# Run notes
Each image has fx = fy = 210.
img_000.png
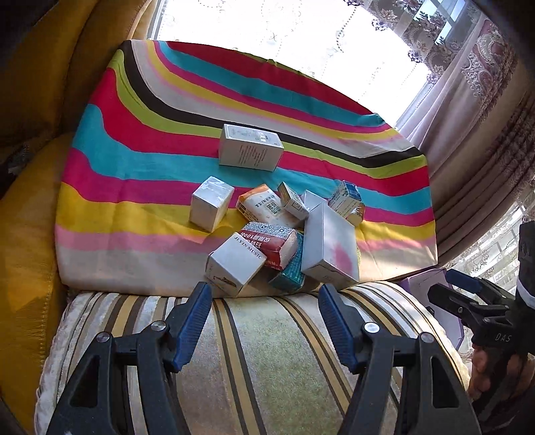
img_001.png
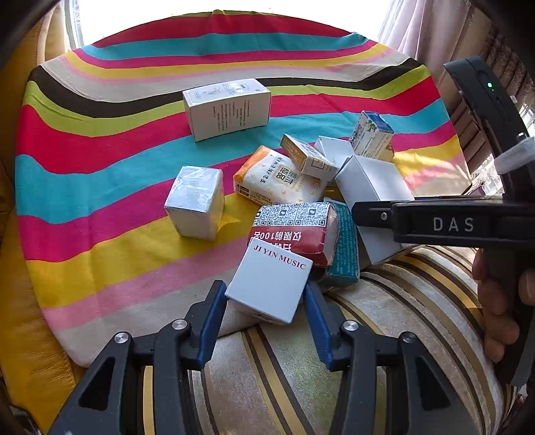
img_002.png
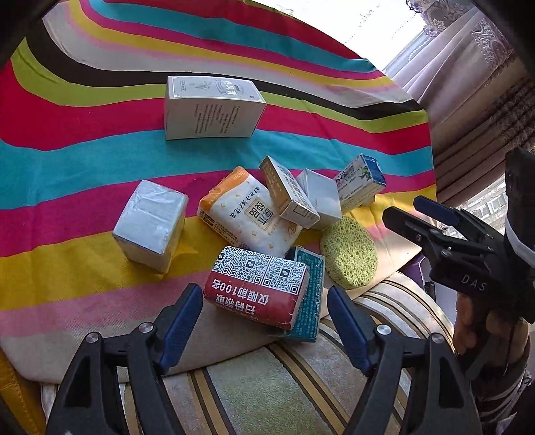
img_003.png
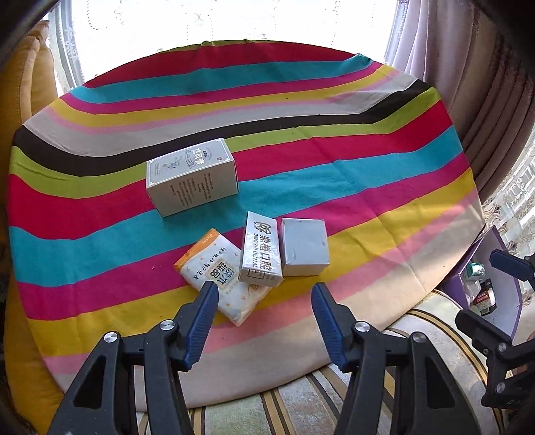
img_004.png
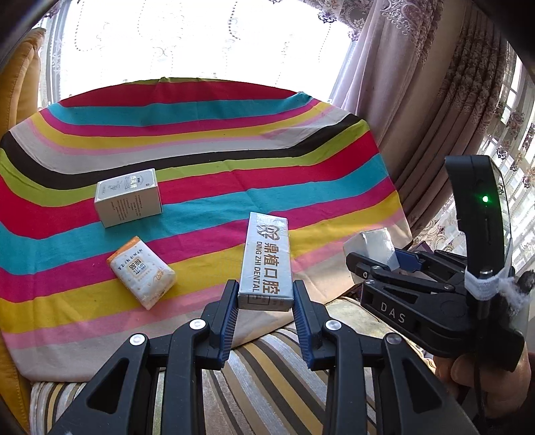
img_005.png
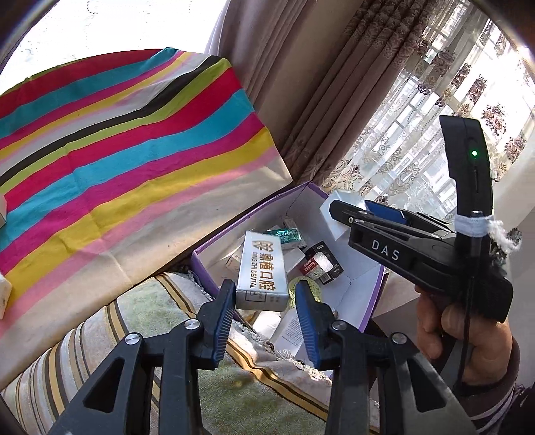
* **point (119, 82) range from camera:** 359 millimetres
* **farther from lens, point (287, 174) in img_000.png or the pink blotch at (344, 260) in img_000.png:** Point (287, 174) in img_000.png
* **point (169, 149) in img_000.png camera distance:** 290 millimetres
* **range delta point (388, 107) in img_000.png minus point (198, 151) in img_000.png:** 322 millimetres
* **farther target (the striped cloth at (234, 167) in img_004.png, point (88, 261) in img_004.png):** The striped cloth at (234, 167) in img_004.png
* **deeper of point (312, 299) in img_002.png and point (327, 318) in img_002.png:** Point (327, 318) in img_002.png
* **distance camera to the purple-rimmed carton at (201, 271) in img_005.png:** 227 millimetres
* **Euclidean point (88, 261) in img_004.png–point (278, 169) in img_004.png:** 406 millimetres
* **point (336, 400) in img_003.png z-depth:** 108 millimetres
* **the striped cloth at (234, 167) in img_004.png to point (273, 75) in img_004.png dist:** 428 millimetres
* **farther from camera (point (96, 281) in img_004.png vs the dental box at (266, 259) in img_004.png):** Point (96, 281) in img_004.png
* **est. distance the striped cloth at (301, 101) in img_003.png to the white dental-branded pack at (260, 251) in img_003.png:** 425 millimetres
